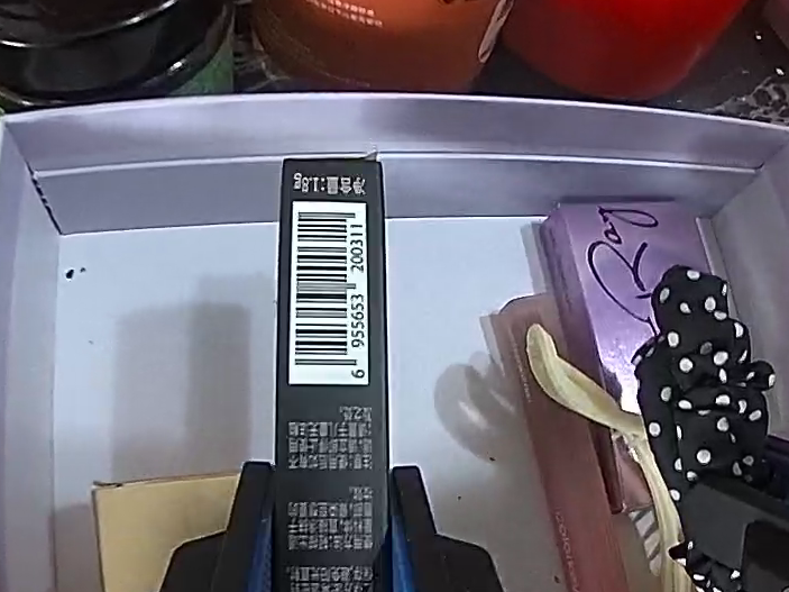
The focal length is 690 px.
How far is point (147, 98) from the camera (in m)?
0.151
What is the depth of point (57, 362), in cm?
17.5
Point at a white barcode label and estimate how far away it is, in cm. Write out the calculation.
Location: (329, 252)
Opposite edges: (328, 202), (328, 384)
Span in the image = 384 − 202 = 182 px
Physical span ≈ 3.0 cm
Depth = focal length × physical span / span in the image = 690 × 3.0 / 182 = 11.4 cm
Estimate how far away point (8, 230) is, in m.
0.142
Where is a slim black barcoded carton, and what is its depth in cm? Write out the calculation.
Location: (329, 500)
Opposite edges: (274, 498), (386, 496)
Span in the image = √((386 − 274)² + (498 − 496)²) = 112 px
Physical span ≈ 1.7 cm
Depth = focal length × physical span / span in the image = 690 × 1.7 / 112 = 10.5 cm
